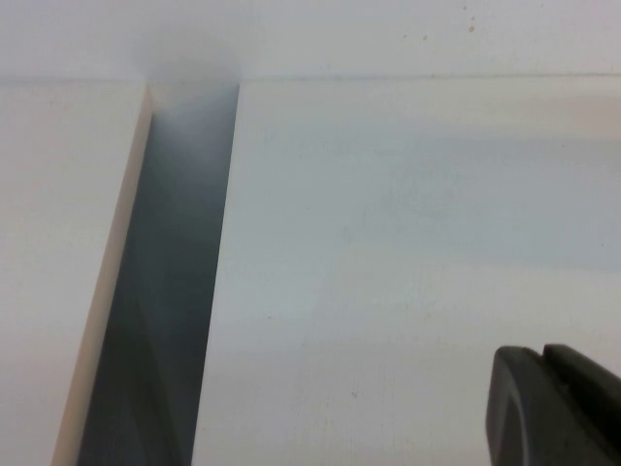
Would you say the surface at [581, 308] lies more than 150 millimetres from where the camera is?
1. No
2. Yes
2. Yes
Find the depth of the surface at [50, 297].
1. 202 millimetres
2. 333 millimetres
2. 333 millimetres
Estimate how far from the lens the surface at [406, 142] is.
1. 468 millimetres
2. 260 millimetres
1. 468 millimetres
